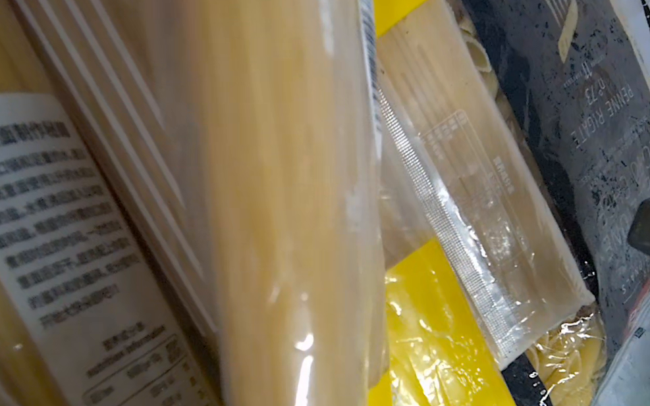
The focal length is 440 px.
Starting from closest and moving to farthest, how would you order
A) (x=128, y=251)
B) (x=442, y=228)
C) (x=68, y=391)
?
(x=68, y=391) < (x=128, y=251) < (x=442, y=228)

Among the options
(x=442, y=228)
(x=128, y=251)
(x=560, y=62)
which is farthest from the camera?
(x=560, y=62)

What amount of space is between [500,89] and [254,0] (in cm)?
15.0

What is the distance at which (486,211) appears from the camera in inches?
6.16

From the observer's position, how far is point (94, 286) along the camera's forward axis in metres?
0.102

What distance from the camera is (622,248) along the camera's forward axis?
198 millimetres

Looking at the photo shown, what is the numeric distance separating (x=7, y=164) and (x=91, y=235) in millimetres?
21

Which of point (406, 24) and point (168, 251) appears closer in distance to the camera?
point (168, 251)

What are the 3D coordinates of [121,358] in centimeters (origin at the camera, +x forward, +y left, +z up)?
(10.0, 4.8, -3.5)

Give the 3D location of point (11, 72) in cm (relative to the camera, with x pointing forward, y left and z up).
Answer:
(10.8, 7.2, 2.7)

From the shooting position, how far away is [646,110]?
239mm

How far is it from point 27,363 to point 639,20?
54.8cm

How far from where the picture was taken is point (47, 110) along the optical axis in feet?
0.363

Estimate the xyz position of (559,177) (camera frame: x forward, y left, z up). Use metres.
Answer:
(0.182, -0.094, 0.008)

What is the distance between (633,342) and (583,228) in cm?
19.7

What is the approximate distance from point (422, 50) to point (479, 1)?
4.6cm

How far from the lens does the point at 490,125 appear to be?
162mm

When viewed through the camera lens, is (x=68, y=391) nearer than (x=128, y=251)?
Yes

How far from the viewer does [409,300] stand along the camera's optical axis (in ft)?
0.434

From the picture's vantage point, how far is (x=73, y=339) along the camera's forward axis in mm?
95

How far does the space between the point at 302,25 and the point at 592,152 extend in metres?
0.188

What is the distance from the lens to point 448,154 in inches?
6.07

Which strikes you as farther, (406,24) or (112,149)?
(406,24)
